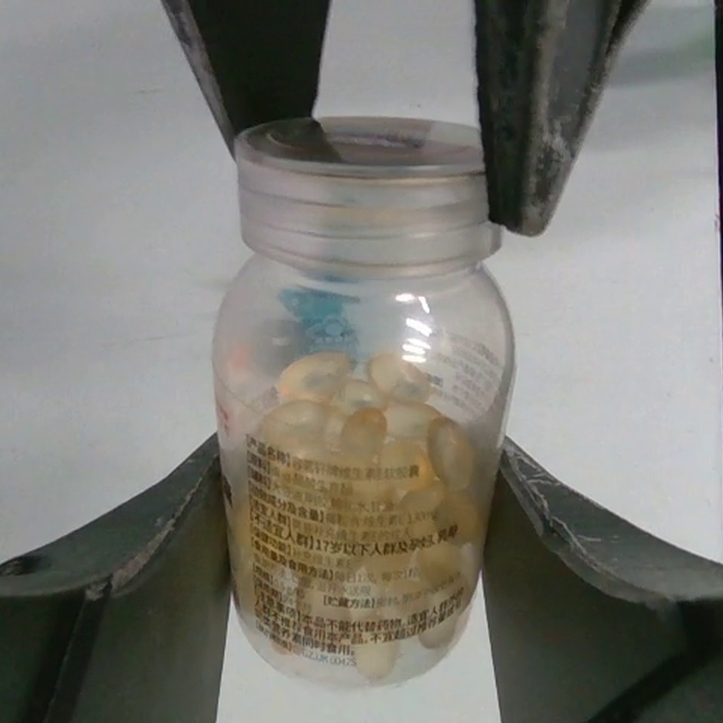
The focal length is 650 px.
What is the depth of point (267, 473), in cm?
10.1
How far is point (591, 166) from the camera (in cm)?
37.0
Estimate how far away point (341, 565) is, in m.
0.103
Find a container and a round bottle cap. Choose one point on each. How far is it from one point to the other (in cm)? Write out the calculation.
Container: pixel (362, 332), depth ≈ 9.0 cm
Round bottle cap: pixel (362, 187), depth ≈ 7.8 cm
Difference in the image plane ≈ 1.7 cm
Depth difference = 9.0 - 7.8 = 1.2 cm
Total distance = √(difference in the image plane² + depth difference²) = √(1.7² + 1.2²) = 2.1 cm
